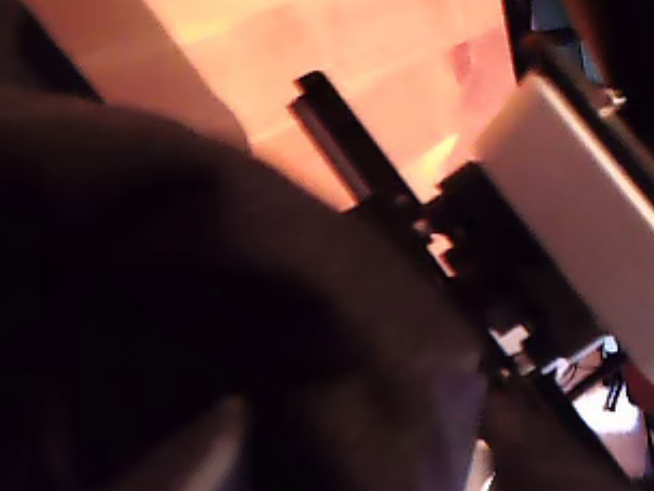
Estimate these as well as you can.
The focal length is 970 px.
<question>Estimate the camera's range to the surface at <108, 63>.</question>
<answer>31.7 cm</answer>
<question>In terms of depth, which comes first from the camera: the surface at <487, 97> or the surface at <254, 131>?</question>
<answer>the surface at <254, 131></answer>
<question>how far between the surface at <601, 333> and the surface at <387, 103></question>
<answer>26.0 cm</answer>
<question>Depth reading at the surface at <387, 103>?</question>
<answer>48.3 cm</answer>
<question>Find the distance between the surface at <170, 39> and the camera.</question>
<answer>34.4 cm</answer>
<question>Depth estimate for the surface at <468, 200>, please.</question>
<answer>26.2 cm</answer>
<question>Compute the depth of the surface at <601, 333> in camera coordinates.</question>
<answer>24.4 cm</answer>
